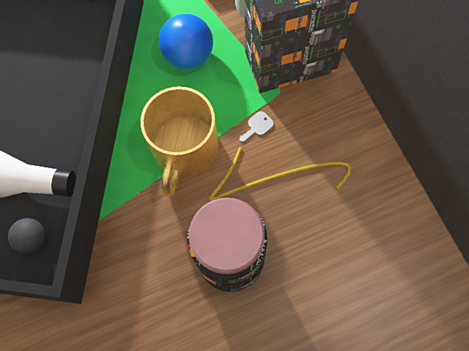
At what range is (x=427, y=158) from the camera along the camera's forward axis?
101.3 centimetres

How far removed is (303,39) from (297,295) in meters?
0.283

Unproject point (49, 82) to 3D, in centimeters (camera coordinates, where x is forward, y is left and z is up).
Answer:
(71.1, 23.5, 11.8)

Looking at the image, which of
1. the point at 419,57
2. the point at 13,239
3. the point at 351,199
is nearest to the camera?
the point at 13,239

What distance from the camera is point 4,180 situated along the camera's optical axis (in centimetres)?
62.0

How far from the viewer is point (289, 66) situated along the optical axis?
658 millimetres

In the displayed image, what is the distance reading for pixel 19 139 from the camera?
0.687 m

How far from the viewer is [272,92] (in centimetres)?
70.2

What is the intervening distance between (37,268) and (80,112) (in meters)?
0.196

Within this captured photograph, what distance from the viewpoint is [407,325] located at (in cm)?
61.1

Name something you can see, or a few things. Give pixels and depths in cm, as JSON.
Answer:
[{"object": "key", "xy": [258, 125], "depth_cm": 68.6}, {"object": "jar", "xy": [228, 243], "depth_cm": 50.6}]

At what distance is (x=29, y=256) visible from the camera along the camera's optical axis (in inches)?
25.26

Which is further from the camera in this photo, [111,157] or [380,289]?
[111,157]

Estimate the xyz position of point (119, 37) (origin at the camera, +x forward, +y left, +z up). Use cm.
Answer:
(65.8, 13.5, 16.3)

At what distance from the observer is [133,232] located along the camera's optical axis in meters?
0.651

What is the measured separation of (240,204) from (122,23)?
0.941 ft

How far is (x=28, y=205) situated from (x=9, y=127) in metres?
0.106

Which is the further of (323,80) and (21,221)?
(323,80)
